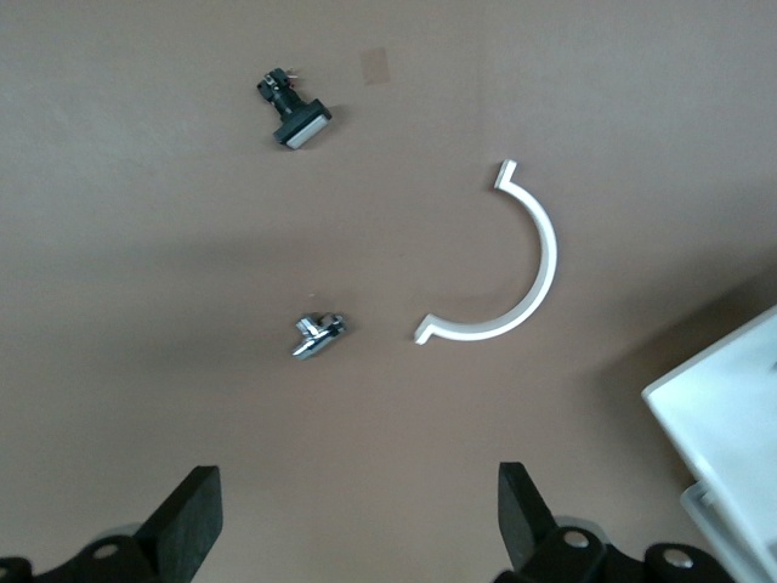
Q: From this vantage point, how far off is the white curved strip?
A. 477 mm
B. 1033 mm
C. 2240 mm
A: A
Q: Aligning with the white curved strip. Lateral correction? Vertical correction?
A. right 51 mm; up 4 mm
B. left 51 mm; up 4 mm
A: A
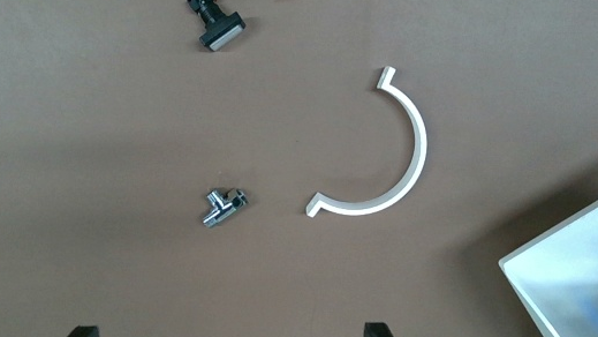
Q: From this vantage point, how far off is the white curved strip?
A. 535 mm
B. 270 mm
A: A
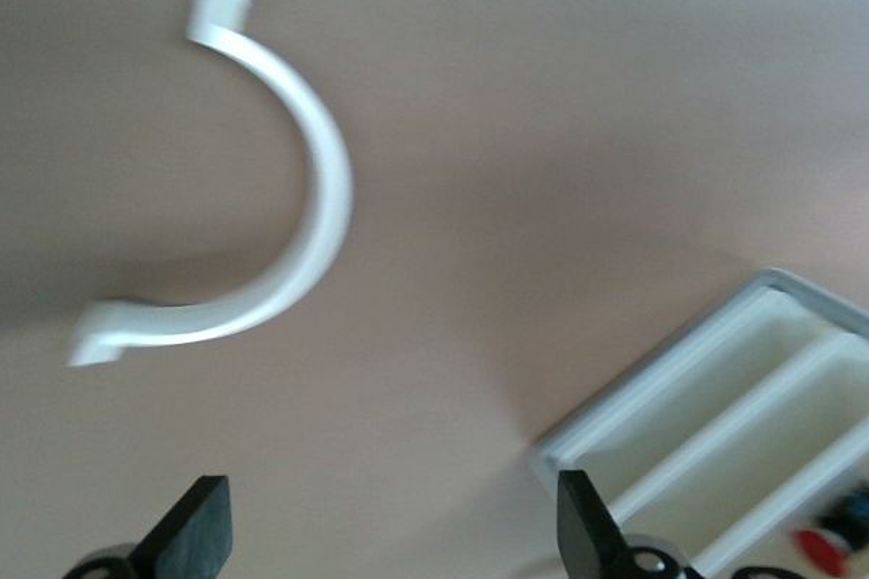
Q: From this vantage point, how far off is the white curved strip?
A. 59 mm
B. 27 mm
C. 283 mm
D. 129 mm
A: C
